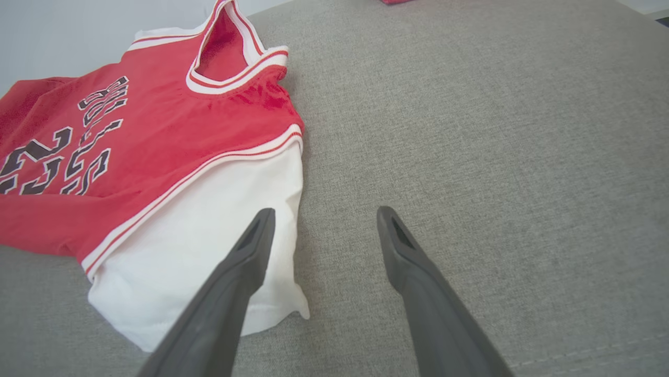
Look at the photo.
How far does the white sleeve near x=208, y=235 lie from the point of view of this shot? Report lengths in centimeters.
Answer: 14.7 cm.
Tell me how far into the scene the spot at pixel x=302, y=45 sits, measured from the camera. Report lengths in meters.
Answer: 0.239 m.
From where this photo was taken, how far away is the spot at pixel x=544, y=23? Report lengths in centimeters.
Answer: 18.7 cm.
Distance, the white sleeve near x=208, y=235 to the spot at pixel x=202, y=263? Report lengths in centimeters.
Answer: 1.6 cm.
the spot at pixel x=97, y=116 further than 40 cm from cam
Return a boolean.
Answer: False
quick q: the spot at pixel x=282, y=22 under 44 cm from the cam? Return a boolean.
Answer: True
